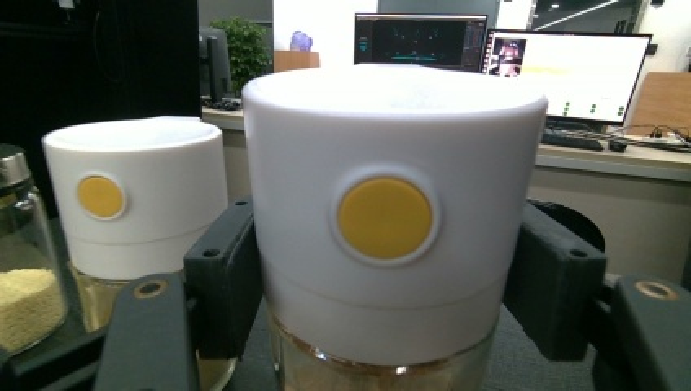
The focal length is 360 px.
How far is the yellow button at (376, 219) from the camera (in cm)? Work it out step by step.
Actual size ≈ 1.5 cm
Opposite edges: (338, 219), (431, 219)
Size in the image = 431 − 338 = 93 px
Depth = focal length × actual size / size in the image = 360 × 1.5 / 93 = 5.8 cm
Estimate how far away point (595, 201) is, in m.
1.33
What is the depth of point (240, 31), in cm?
424.9
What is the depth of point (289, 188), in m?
0.06
